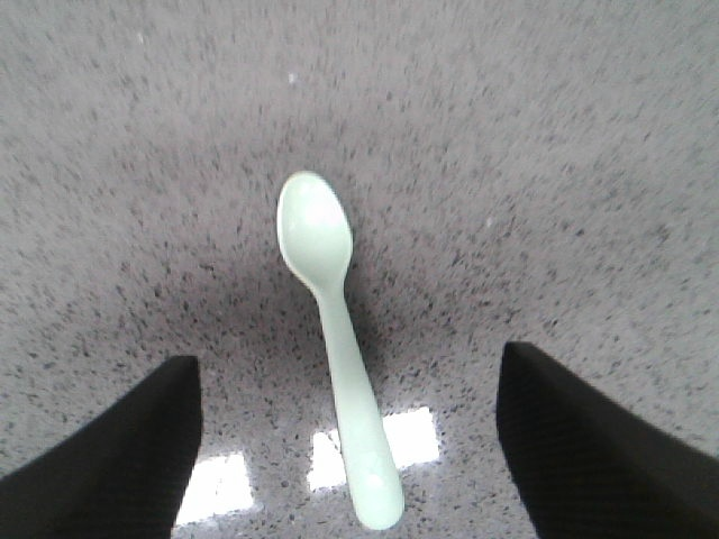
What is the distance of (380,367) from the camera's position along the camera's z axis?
0.854 ft

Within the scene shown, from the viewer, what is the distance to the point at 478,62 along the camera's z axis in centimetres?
29.2

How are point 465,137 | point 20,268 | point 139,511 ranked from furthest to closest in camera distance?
point 465,137 → point 20,268 → point 139,511

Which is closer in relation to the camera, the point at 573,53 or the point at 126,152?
the point at 126,152

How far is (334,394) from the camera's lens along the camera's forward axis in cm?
24.8

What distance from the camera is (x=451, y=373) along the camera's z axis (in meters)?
0.262

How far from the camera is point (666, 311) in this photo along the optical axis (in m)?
0.278

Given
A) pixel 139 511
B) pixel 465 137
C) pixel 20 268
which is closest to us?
pixel 139 511

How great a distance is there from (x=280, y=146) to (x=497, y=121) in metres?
0.112

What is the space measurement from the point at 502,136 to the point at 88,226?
8.12 inches

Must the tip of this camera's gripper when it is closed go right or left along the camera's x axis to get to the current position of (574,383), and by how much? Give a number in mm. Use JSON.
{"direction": "right", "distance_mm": 41}

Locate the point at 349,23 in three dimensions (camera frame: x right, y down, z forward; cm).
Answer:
(0.2, -11.6, 28.9)

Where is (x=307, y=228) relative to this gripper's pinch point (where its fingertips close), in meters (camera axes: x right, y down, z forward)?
(-0.019, -0.038, 0.135)

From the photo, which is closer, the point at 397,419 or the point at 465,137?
the point at 397,419

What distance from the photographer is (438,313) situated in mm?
267

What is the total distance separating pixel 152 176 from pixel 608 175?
227 mm

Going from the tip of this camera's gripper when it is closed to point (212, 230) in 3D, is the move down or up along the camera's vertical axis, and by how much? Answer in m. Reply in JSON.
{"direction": "up", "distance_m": 0.038}

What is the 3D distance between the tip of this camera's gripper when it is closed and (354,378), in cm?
13.0

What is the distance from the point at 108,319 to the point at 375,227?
13.0 centimetres

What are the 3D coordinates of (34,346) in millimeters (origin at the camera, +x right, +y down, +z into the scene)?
(-137, 44, 246)

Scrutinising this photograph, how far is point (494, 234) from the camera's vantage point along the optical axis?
0.906ft

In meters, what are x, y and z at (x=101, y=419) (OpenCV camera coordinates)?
(-0.039, 0.027, 0.088)

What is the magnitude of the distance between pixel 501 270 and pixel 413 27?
13.4cm

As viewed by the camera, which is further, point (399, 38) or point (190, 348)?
point (399, 38)

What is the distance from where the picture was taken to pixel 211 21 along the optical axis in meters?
0.281

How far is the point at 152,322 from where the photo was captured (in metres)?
0.252

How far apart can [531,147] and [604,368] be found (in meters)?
0.115
